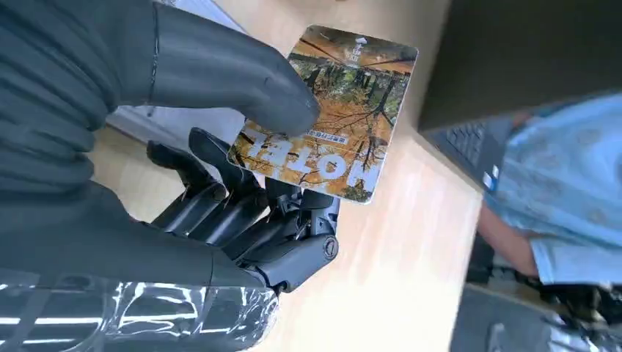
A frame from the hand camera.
the camera and point <587, 70> less than 150 millimetres apart? no
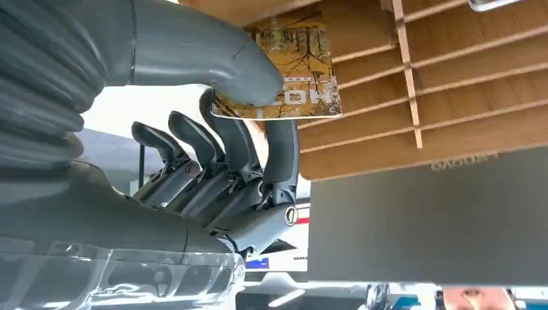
the camera and point <435, 71> less than 200 millimetres apart? yes
